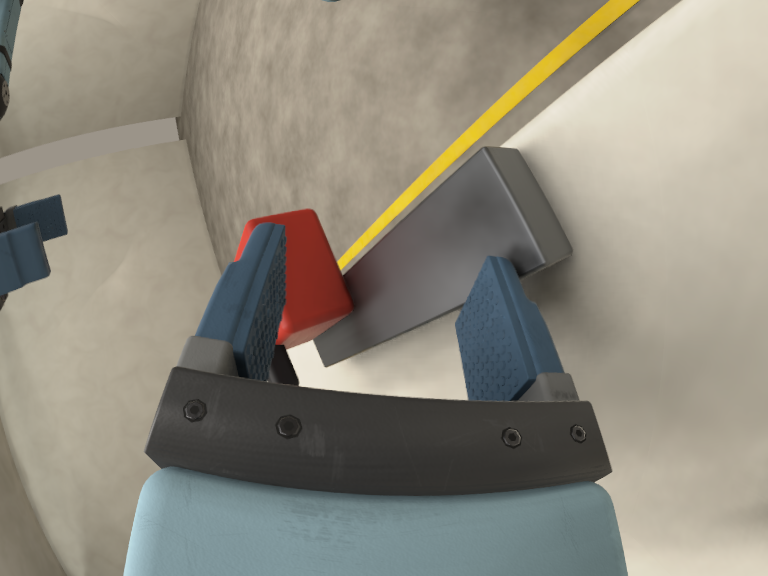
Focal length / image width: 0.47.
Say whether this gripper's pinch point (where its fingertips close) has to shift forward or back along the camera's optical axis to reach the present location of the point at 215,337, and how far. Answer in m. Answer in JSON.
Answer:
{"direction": "back", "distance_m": 0.055}

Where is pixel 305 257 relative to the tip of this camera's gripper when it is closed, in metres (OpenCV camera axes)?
(-0.046, -0.015, 0.080)

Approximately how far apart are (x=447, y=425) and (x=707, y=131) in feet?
0.396

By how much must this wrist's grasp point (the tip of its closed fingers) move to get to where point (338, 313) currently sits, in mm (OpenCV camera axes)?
(-26, 18, 80)

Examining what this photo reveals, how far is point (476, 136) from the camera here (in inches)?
39.40

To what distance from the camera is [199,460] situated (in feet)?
0.164

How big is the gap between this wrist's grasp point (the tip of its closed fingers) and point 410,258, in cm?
4.3

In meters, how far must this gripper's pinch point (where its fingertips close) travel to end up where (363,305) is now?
0.085

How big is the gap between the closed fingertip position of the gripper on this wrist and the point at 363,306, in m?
0.086

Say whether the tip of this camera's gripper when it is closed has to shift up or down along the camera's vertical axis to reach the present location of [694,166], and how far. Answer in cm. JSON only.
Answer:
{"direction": "up", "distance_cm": 3.7}

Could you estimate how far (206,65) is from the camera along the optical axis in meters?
3.162

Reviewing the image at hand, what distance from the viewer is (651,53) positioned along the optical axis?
0.080 m

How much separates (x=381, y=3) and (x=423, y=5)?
24.3cm

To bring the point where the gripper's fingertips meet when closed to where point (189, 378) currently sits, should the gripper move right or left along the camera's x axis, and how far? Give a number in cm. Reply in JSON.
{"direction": "left", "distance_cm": 3.6}

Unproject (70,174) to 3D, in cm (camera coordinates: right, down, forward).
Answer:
(-457.6, -165.7, 363.9)

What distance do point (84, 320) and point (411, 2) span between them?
4.645 metres

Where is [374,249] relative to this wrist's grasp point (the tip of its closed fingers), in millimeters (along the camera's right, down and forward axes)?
(-4, -18, 60)

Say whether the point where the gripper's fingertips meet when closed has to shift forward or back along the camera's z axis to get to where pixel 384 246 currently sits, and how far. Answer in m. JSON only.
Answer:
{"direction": "forward", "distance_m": 0.052}

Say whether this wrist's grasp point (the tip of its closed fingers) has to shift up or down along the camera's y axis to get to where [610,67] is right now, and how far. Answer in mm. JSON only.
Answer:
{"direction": "up", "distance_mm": 77}

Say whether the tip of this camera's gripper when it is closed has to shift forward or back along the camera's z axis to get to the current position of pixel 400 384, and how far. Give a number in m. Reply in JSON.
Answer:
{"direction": "forward", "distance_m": 0.123}
